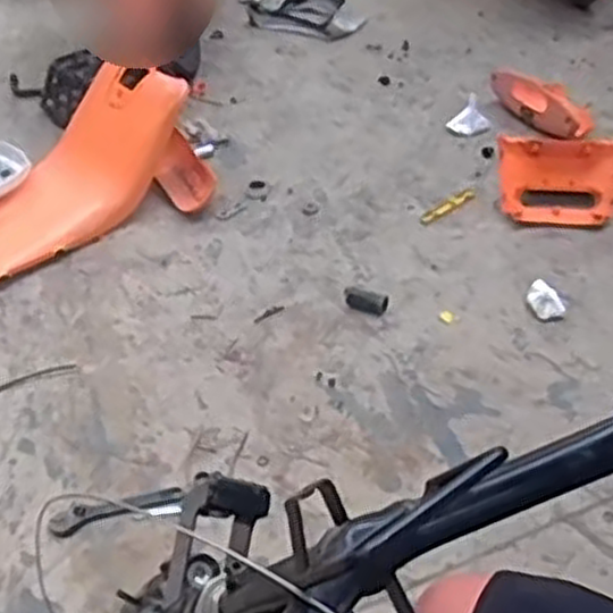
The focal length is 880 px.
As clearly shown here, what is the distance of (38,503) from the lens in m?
1.336

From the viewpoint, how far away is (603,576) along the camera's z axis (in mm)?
1138

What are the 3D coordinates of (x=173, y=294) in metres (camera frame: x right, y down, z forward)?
(-0.254, -0.023, 1.683)

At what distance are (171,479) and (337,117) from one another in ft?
3.596

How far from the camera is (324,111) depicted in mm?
2140

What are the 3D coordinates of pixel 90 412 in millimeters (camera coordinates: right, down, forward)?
(-358, 176, 1466)

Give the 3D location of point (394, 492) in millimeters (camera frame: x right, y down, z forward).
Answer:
(128, 269, 1278)

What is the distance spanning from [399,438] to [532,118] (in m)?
0.980

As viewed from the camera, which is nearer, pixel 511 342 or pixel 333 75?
pixel 511 342

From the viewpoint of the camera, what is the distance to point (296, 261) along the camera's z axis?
172.2 cm

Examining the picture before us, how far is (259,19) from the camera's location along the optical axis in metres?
2.551

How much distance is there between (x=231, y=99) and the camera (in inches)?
87.71

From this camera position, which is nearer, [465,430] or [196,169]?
[465,430]

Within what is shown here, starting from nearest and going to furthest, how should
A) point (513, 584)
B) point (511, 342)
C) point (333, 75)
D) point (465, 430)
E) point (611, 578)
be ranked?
point (513, 584)
point (611, 578)
point (465, 430)
point (511, 342)
point (333, 75)

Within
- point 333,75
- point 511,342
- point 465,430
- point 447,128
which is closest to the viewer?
point 465,430

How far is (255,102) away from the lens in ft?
7.285

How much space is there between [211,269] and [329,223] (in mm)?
264

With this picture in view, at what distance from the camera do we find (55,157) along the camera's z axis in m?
1.850

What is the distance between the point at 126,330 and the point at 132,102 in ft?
1.785

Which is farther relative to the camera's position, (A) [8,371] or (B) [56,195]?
(B) [56,195]

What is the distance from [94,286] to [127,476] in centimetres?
49.6

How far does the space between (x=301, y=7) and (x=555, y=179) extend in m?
1.165

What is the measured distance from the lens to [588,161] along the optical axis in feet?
5.710
